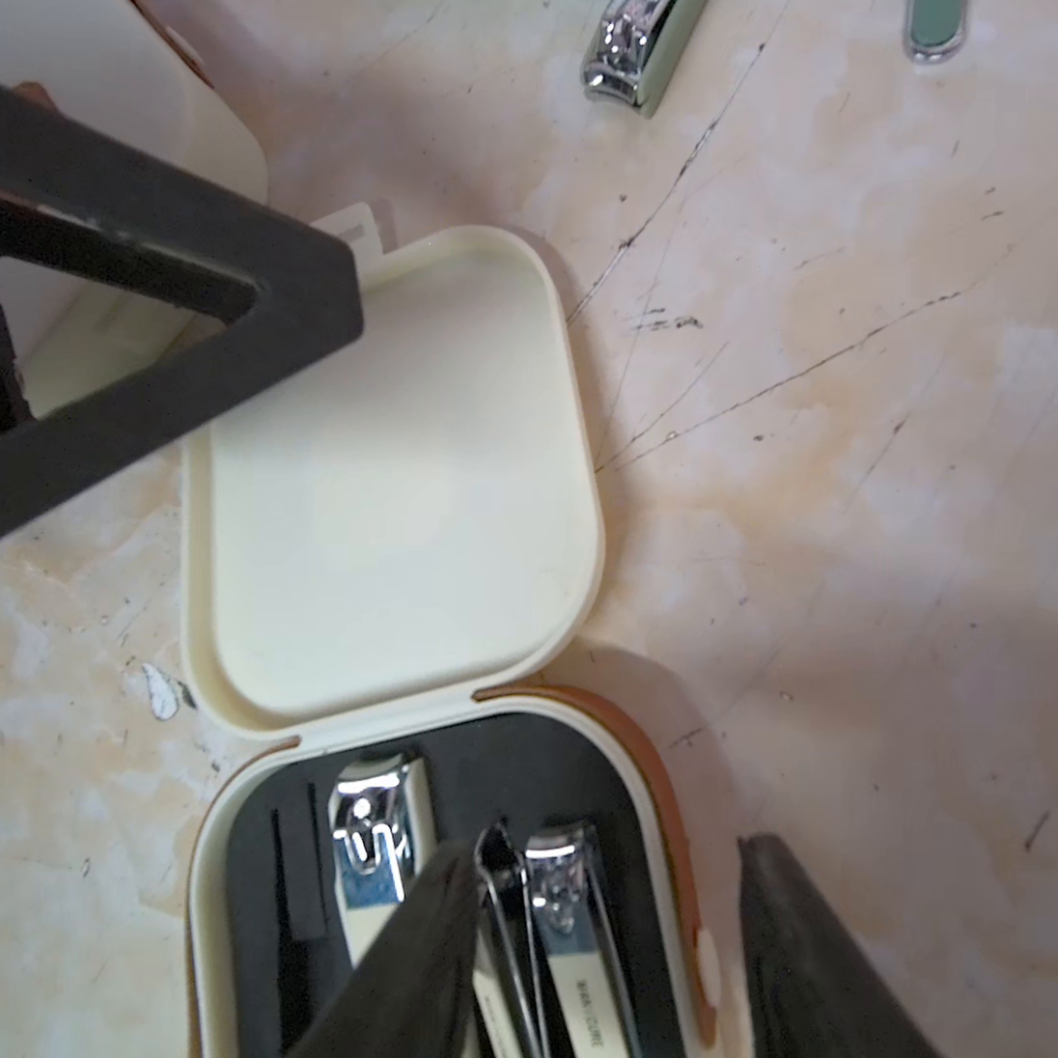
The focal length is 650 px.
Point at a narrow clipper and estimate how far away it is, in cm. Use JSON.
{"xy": [641, 33], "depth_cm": 16.1}
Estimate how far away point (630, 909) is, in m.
0.13
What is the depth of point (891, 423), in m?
0.14
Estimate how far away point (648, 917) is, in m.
0.13
